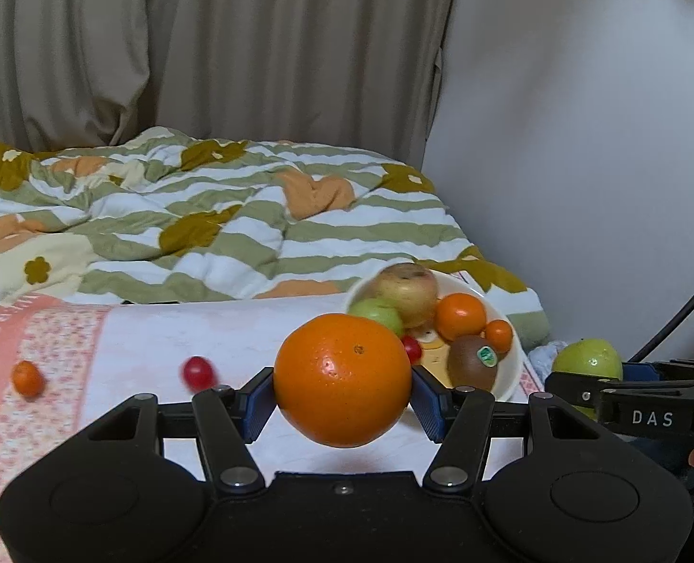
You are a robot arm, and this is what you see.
How far is the surface at (265,49) from me, looking through this camera? Answer in centimeters. 109.7 centimeters
From the camera's viewpoint, is the surface at (86,221) closer in than the surface at (143,183)? yes
Tell me how far into the scene the surface at (379,328) sits, measured from the camera. Answer in centimeters. 14.1 centimeters
